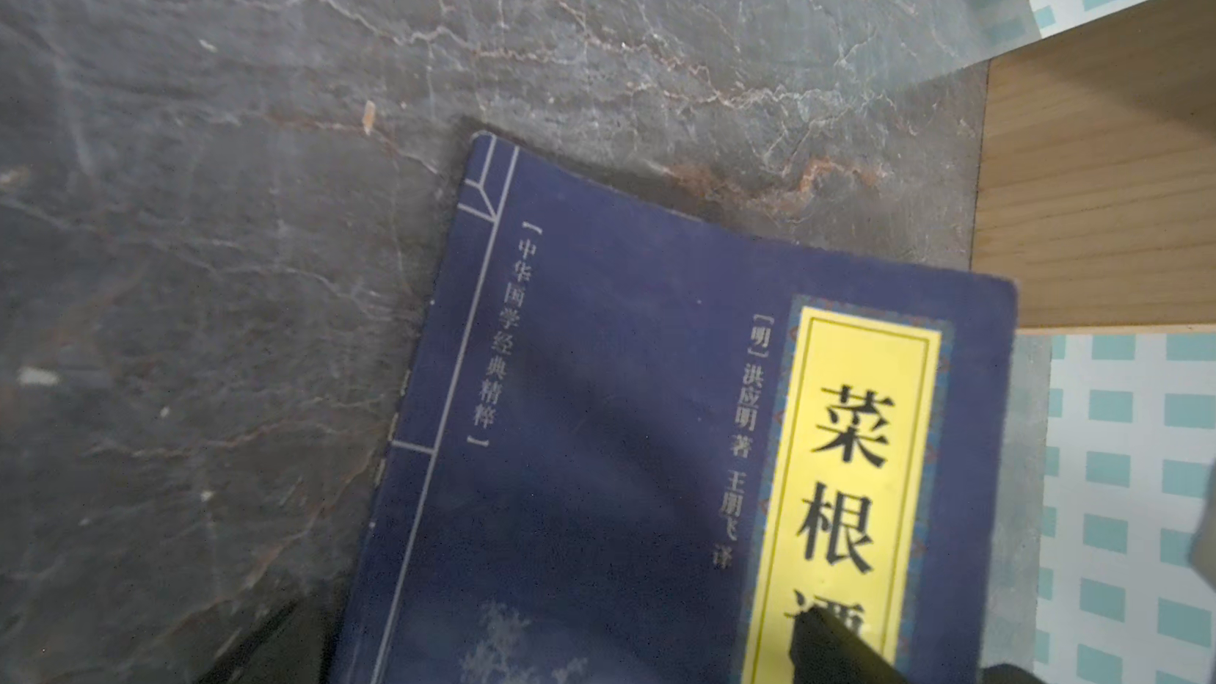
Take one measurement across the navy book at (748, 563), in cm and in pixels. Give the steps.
True size ~ 12.9 cm
Endpoints: (381, 468), (982, 625)
Size in pixels = sqrt((982 - 381)**2 + (625 - 468)**2) = 621 px
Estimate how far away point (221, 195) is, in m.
0.089
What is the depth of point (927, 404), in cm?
10.9
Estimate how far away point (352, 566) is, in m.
0.102
